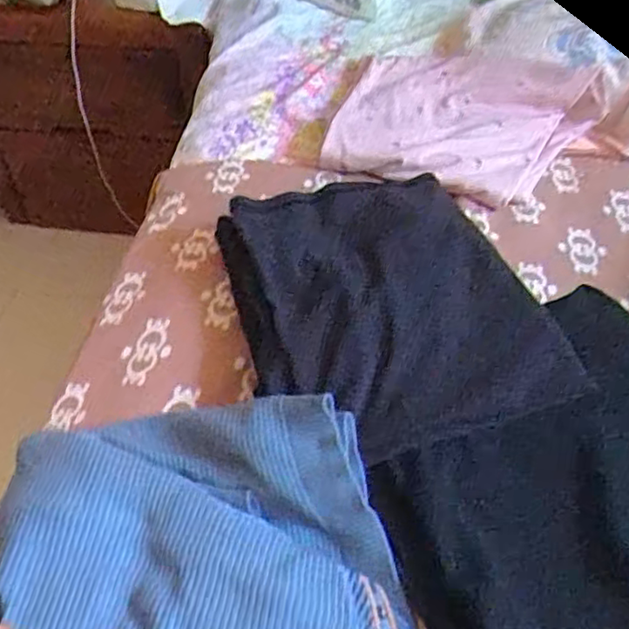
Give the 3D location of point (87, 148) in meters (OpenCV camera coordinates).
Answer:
(-0.473, -0.346, 1.350)

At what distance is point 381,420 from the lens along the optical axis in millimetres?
483

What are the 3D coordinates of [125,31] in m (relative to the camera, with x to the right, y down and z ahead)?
(-0.359, -0.538, 1.233)

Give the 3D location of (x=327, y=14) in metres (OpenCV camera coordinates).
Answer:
(0.022, -0.516, 1.116)

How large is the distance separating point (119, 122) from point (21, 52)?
8.88 inches

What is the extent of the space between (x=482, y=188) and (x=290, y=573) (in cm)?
48.8

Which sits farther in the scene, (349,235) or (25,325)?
(25,325)

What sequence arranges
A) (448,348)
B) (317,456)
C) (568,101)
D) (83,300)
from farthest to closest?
(83,300) > (568,101) > (448,348) > (317,456)

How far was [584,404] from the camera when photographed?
0.478m

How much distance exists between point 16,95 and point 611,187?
111.8 cm

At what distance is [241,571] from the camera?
43.1 cm

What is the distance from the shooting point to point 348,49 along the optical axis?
1.025 m

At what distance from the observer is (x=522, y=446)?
46.5cm

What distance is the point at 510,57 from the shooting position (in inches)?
33.88

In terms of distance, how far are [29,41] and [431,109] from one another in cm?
80.9

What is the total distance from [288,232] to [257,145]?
0.735 feet

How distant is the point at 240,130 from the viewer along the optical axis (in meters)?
0.867

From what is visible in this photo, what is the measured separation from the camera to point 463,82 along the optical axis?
846 mm

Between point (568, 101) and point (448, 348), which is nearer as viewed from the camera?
point (448, 348)

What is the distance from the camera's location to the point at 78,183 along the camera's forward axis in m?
1.415

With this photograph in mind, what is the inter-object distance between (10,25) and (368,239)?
94.9 cm

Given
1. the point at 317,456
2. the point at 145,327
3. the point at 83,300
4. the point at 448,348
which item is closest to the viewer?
the point at 317,456

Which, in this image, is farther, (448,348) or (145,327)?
(145,327)
